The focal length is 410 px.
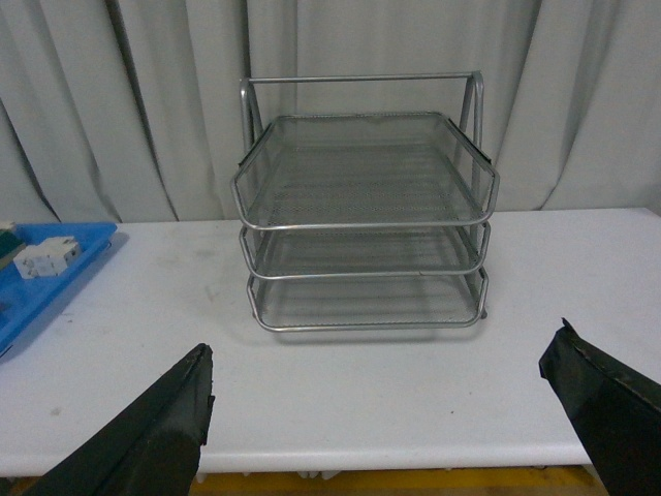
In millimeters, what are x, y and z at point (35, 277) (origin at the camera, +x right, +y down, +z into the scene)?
(-453, 37, 625)

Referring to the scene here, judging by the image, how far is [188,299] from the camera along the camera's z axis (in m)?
0.567

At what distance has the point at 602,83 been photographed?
2.005 ft

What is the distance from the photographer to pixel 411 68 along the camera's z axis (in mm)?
618

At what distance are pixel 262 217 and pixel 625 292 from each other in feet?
1.592

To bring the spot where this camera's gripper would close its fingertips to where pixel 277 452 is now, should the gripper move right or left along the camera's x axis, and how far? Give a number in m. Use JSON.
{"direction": "left", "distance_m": 0.056}

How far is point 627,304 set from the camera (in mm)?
523

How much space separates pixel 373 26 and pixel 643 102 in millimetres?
434

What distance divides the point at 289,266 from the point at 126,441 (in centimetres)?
55.5

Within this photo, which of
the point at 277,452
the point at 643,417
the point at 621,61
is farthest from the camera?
the point at 621,61

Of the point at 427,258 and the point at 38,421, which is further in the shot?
the point at 427,258

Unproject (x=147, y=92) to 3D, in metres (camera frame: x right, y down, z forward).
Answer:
(-0.281, -0.246, 0.625)

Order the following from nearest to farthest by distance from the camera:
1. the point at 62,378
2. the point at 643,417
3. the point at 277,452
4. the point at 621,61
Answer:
the point at 643,417 → the point at 277,452 → the point at 62,378 → the point at 621,61

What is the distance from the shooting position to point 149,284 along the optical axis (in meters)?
0.599

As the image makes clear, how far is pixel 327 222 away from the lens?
39.3 centimetres

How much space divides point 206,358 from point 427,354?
40.3 cm

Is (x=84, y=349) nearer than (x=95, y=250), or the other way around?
(x=84, y=349)

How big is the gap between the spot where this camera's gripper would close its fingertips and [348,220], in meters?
0.298

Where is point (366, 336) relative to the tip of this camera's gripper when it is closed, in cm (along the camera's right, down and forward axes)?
(3.4, 7.7, 39.3)

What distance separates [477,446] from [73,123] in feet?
2.397

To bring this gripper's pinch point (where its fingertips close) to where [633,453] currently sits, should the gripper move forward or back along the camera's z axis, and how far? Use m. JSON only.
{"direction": "back", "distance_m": 0.024}

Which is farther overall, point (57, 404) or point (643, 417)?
point (57, 404)

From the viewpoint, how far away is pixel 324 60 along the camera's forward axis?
0.612 meters

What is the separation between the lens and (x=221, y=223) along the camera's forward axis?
2.473 ft

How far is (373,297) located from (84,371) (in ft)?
1.171

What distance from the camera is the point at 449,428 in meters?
0.381

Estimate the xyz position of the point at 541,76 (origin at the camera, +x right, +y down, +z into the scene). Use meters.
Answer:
(0.314, -0.263, 0.608)
